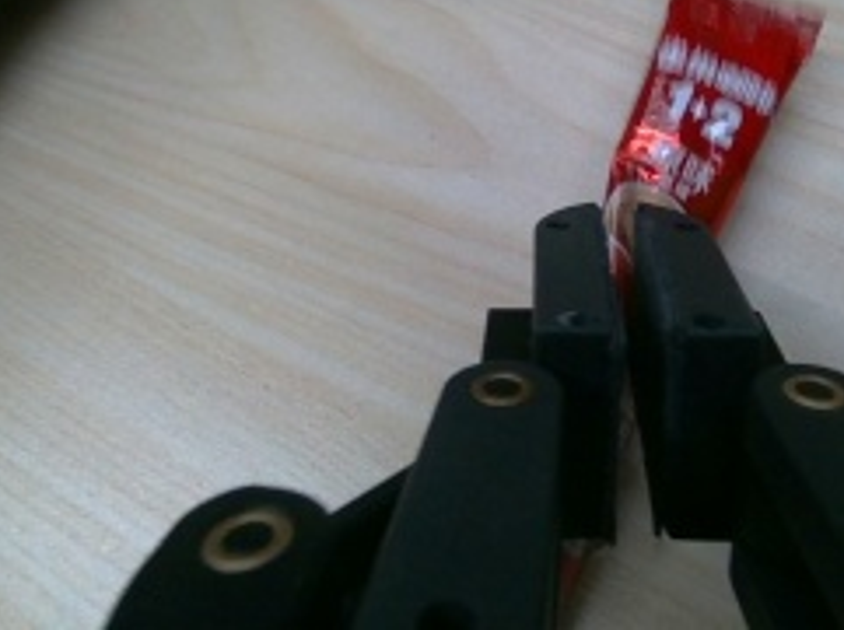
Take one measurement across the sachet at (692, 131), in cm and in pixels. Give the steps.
Actual span ≈ 2.0 cm
Edge pixels: (633, 110), (755, 154)
Span in the image = √((755 - 633)² + (154 - 110)²) = 130 px
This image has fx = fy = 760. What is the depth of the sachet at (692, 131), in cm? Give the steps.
Distance from the camera = focal length × actual span / span in the image = 760 × 2.0 / 130 = 11.7 cm
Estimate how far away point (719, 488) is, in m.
0.077
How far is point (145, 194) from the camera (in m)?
0.153
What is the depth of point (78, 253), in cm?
14.9
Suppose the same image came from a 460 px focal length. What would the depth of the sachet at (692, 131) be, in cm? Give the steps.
Distance from the camera = focal length × actual span / span in the image = 460 × 2.0 / 130 = 7.1 cm
